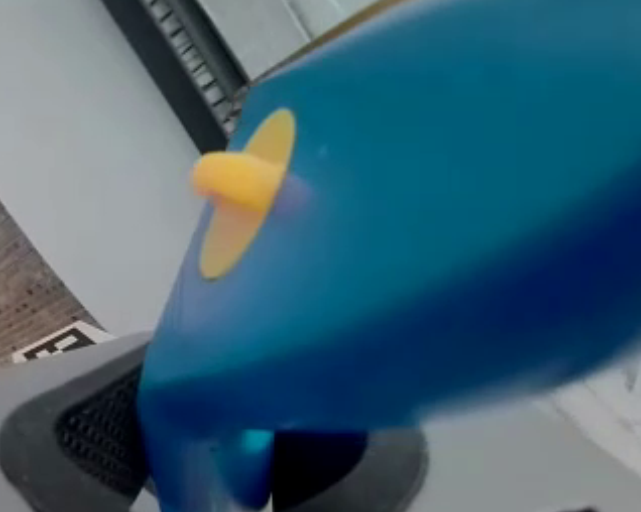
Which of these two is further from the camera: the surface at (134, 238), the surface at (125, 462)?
the surface at (134, 238)
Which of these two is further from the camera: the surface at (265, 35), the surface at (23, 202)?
the surface at (23, 202)
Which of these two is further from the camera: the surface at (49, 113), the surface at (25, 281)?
the surface at (25, 281)
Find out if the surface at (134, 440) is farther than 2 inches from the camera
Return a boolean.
true
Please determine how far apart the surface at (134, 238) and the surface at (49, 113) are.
6.4 inches
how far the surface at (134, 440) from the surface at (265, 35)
8.7 inches
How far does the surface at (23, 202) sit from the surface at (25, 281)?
66.0 inches
